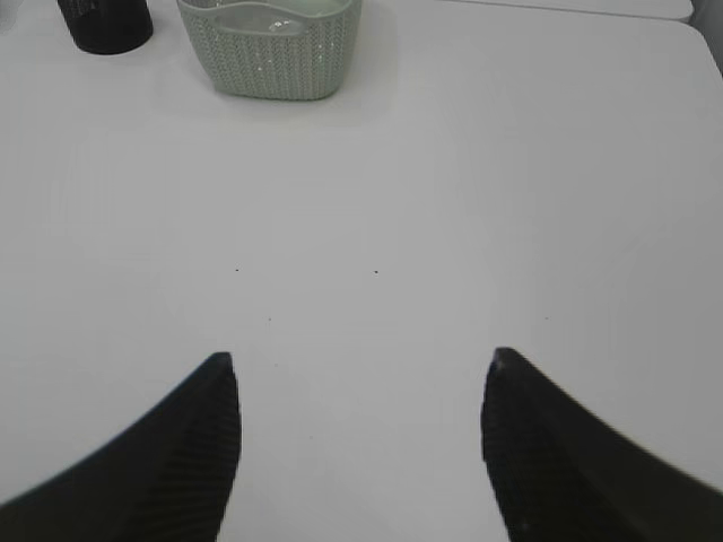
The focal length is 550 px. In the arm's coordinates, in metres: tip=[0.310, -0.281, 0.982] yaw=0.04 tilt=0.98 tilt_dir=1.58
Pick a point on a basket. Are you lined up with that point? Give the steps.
Basket: at (270, 51)
Where the gripper would land, going straight down: (336, 505)
Gap right in the image: about -0.058 m
Gap up in the image: about 0.343 m
Image right, in the arm's axes = (cos(yaw), sin(yaw)) = (cos(0.04), sin(0.04)) = (0.999, 0.040)
Image up, in the arm's axes = (-sin(yaw), cos(yaw)) = (-0.040, 0.999)
Move = gap right * image right + gap up * image up = -0.058 * (0.999, 0.040) + 0.343 * (-0.040, 0.999) = (-0.072, 0.340) m
Target = tip + move = (0.310, -0.281) + (-0.072, 0.340) = (0.238, 0.059) m
Distance to move = sqrt((-0.072)^2 + 0.340^2) = 0.348 m
Lined up (within 0.02 m)? 0.348 >= 0.02, so no
